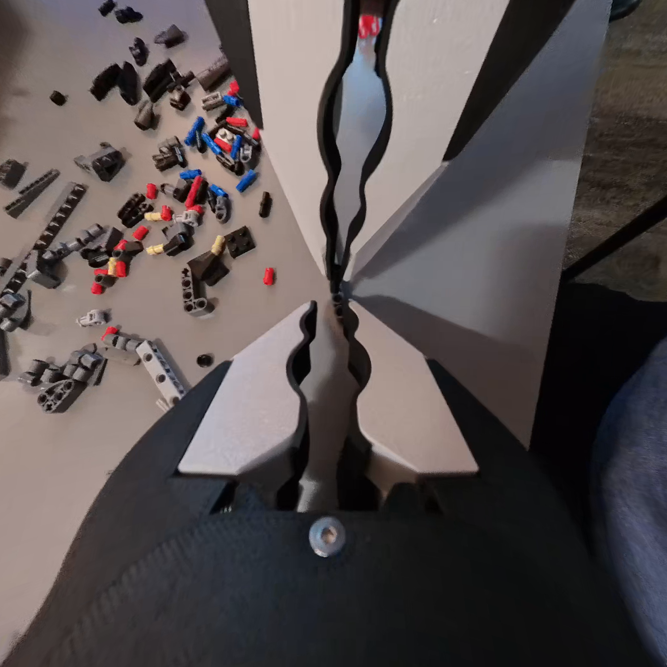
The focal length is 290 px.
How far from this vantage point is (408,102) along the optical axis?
0.269 ft

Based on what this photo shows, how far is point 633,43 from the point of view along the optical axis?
1.019 m

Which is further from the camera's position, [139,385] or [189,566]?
[139,385]

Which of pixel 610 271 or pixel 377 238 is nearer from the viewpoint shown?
pixel 377 238

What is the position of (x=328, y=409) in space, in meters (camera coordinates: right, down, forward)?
(-0.003, 0.039, 0.152)

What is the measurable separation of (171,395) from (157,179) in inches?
6.27

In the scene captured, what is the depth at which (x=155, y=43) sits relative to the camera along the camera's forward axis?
0.246 m

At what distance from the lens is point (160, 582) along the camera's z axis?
1.72 inches

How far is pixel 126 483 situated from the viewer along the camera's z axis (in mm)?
60

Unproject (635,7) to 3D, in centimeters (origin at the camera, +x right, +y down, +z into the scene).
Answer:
(105.6, -114.2, 103.4)

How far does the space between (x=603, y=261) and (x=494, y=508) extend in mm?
1146

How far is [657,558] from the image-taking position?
0.118 m

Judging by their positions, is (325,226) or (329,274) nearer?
(325,226)

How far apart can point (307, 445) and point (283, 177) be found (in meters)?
0.090

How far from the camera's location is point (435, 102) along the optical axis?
3.19 inches

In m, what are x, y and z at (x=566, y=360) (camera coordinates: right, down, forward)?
(0.185, 0.021, 0.235)

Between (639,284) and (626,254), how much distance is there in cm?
9.6

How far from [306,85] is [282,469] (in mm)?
104

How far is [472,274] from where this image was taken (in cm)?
15.7

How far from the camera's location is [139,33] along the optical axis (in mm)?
253

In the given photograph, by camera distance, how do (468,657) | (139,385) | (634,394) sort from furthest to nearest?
(139,385)
(634,394)
(468,657)

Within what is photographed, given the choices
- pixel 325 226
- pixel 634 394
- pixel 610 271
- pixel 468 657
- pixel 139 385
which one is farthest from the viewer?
pixel 610 271

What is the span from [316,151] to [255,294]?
9.7 centimetres
